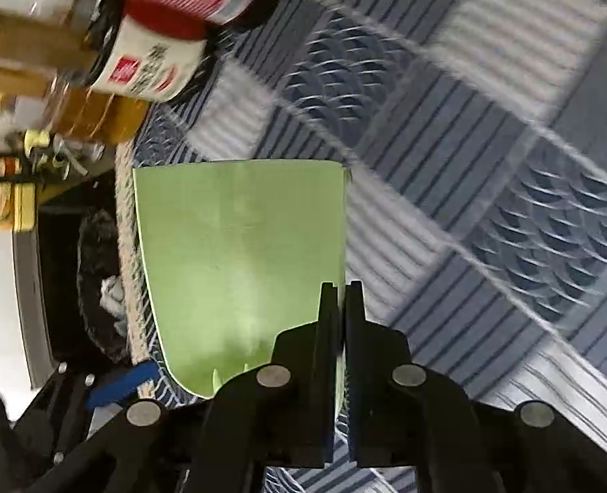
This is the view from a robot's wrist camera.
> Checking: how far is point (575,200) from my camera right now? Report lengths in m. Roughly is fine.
0.16 metres
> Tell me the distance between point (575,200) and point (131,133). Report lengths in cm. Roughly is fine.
40 centimetres
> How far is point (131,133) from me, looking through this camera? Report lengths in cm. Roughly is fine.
40 centimetres
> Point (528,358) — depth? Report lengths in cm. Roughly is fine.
18 centimetres
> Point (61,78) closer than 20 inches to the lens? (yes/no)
Yes
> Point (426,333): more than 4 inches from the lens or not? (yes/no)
Yes
